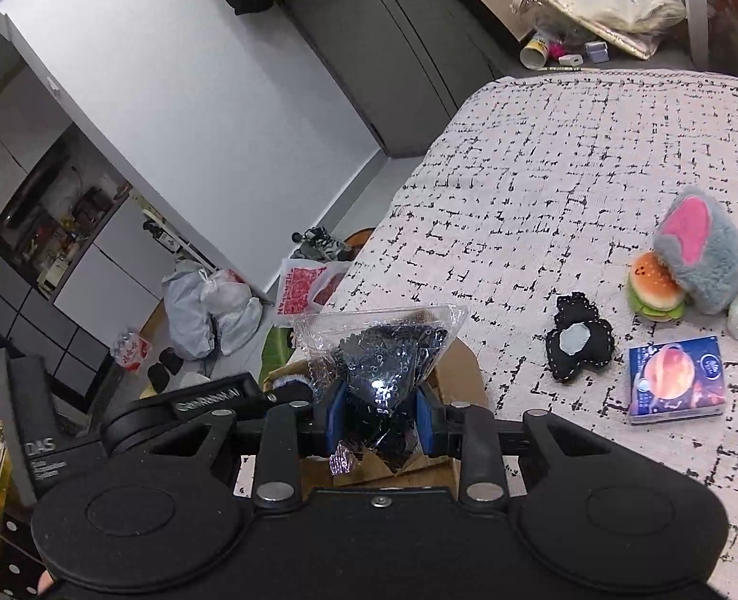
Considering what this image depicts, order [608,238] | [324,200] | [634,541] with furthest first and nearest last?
[324,200] > [608,238] > [634,541]

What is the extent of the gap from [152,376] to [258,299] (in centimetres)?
81.3

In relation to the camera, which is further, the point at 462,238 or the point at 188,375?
the point at 188,375

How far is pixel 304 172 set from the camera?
1.389 meters

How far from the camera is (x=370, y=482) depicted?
25.9 centimetres

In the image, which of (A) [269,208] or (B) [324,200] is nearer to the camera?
(A) [269,208]

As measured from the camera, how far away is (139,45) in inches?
31.41

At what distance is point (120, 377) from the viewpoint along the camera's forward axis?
201.6cm

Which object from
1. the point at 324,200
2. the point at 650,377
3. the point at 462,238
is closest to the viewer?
the point at 650,377

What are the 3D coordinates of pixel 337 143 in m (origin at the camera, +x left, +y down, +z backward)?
(0.143, -0.691, -1.471)

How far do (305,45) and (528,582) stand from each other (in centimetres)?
168.8

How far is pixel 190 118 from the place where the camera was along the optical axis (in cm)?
102.5

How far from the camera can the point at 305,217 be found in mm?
1439

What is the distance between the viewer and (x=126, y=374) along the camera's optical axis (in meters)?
1.968

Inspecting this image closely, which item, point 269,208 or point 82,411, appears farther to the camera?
point 82,411

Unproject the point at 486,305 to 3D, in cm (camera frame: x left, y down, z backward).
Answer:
(-10.7, 0.5, -31.6)

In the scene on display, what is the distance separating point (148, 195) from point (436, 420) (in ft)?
4.455

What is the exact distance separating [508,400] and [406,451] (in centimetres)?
15.5

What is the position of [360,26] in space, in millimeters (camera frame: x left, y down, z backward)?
(40, -1046, -1076)

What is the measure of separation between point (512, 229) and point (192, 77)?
48.64 inches

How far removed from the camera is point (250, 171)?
123.0cm

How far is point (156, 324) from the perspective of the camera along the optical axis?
6.693 ft

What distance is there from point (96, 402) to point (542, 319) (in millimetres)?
2984
